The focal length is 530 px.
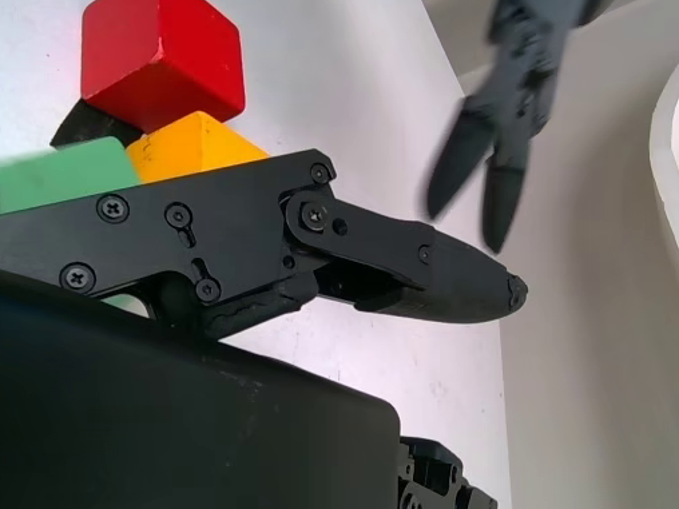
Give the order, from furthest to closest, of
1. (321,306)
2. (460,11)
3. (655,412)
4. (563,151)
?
(460,11), (563,151), (655,412), (321,306)

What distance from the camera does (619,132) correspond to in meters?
1.063

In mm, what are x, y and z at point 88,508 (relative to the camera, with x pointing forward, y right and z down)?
(53, -26, 26)

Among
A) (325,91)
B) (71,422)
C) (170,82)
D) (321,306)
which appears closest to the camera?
(71,422)

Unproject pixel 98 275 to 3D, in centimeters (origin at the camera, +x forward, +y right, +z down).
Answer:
(7.3, -3.3, 0.3)

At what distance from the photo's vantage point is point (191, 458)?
62 millimetres

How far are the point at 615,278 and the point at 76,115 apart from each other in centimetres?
88.3

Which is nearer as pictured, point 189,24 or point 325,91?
point 189,24

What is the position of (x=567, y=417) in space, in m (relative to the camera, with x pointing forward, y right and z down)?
(0.768, 0.342, 0.245)

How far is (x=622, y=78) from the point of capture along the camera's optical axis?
1.143 meters

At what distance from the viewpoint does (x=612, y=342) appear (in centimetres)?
81.2

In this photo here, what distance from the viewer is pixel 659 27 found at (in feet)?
3.846

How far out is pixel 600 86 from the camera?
116.0 cm

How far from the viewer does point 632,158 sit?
1.012m

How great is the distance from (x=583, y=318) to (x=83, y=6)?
839 millimetres

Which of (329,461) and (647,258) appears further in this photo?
(647,258)

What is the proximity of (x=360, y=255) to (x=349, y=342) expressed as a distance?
0.272 m

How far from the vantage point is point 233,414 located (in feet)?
0.219

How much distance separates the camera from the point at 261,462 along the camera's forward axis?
0.226ft

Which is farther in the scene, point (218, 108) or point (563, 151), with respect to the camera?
point (563, 151)

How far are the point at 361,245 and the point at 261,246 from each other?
2.0 centimetres

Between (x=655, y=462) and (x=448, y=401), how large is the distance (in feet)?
1.306

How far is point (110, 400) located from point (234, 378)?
0.052 ft
